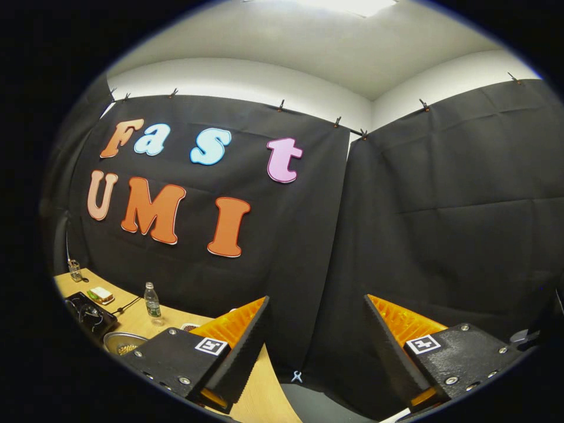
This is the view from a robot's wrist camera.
| farther from viewpoint the surface at (194, 307) vs the surface at (411, 253) | the surface at (194, 307) |
| depth of the surface at (459, 150) | 42.4 centimeters |
| depth of the surface at (204, 199) | 86.9 centimeters |
| lens-to-surface at (226, 347) distance | 6.7 centimeters |
| larger camera distance the surface at (432, 204) or the surface at (174, 212) | the surface at (174, 212) |
